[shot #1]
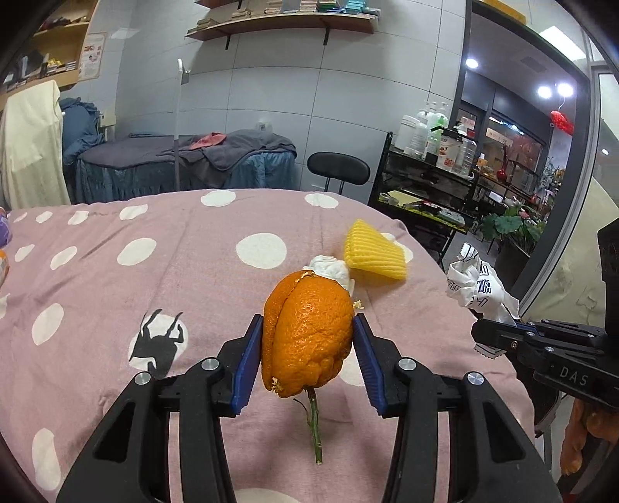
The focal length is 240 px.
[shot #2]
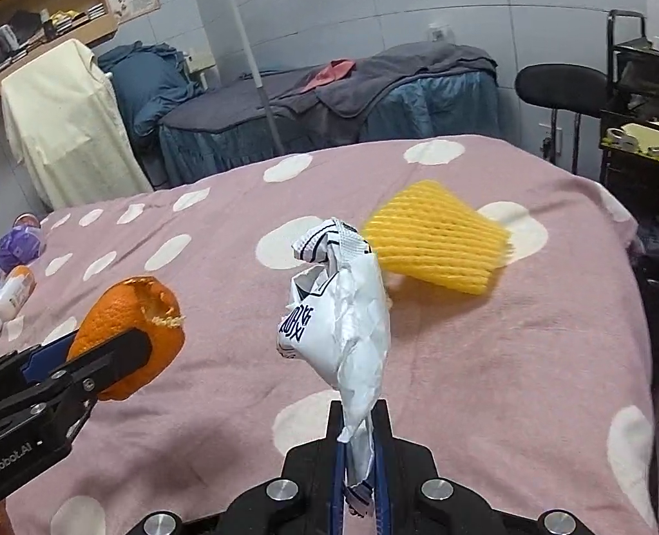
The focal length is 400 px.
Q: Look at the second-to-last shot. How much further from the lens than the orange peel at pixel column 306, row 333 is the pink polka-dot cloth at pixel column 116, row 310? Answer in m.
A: 0.100
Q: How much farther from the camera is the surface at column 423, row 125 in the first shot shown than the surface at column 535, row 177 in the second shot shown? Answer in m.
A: 0.398
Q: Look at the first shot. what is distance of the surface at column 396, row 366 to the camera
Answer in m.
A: 0.076
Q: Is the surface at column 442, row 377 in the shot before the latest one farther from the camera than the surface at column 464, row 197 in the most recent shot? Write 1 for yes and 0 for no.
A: 0
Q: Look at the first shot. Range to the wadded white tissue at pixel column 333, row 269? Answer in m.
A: 0.282
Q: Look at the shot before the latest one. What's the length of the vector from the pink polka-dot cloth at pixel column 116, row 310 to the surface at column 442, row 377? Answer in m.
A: 0.300
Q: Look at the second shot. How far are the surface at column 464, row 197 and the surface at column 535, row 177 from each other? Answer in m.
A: 0.080
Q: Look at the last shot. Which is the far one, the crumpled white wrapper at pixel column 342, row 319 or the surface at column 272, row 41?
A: surface at column 272, row 41
